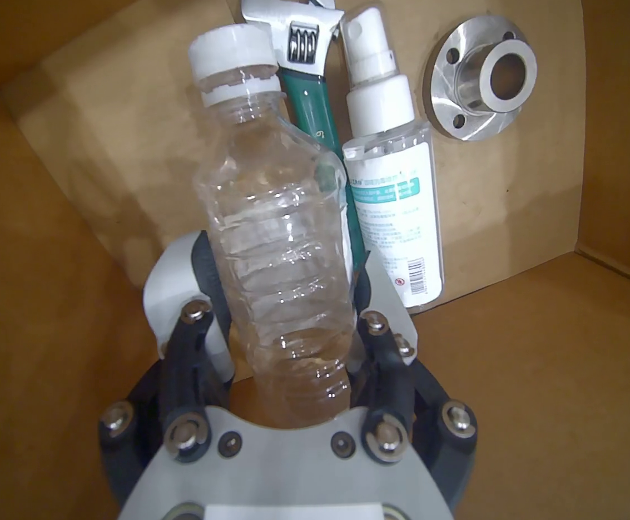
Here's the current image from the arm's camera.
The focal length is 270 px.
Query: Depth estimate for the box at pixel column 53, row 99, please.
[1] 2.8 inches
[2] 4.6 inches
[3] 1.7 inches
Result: [2]
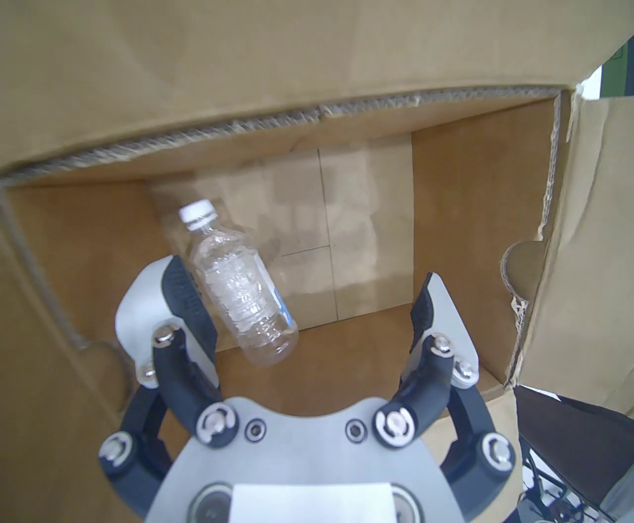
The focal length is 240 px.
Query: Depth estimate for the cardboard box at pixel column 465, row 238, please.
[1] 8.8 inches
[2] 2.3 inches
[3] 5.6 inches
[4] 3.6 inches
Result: [1]
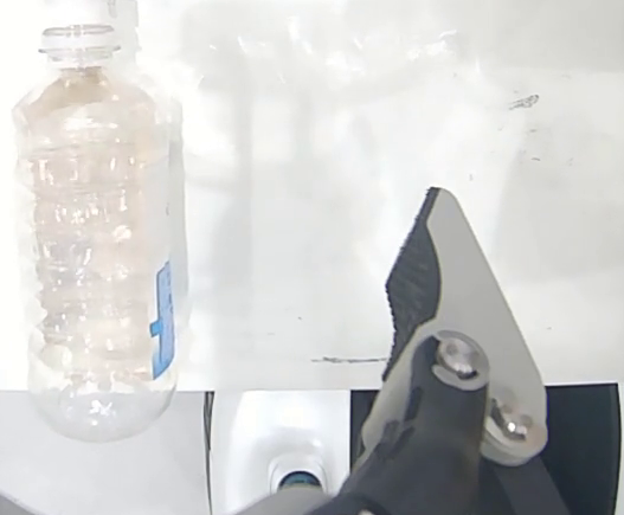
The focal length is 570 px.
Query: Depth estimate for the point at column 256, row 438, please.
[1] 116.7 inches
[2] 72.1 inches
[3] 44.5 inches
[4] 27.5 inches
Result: [4]
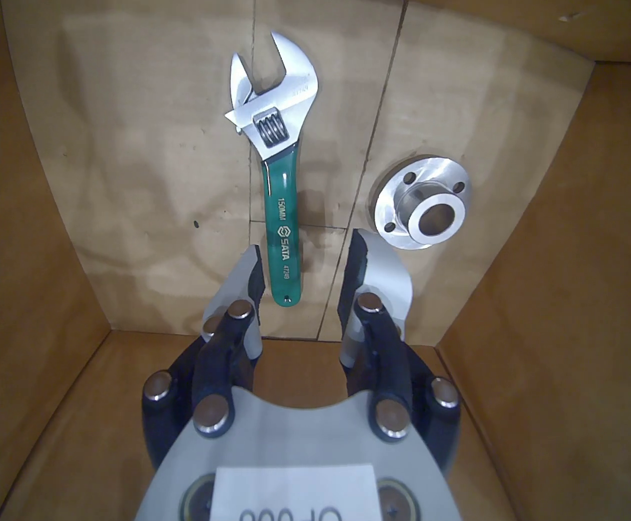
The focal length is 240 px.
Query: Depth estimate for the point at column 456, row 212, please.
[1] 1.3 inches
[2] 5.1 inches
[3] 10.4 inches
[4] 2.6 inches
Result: [2]
